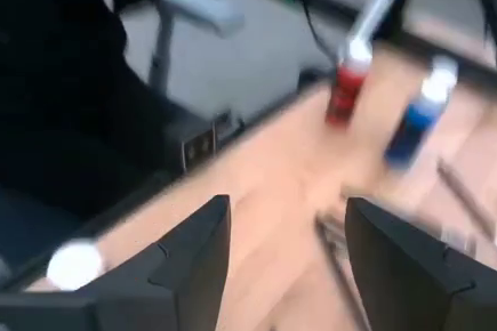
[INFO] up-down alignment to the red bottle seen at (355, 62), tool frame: Up: 2.9 centimeters.
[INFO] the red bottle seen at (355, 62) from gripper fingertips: 33.5 centimeters.
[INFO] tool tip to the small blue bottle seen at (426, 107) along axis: 27.6 centimeters.
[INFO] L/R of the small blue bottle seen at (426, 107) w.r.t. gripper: Right.
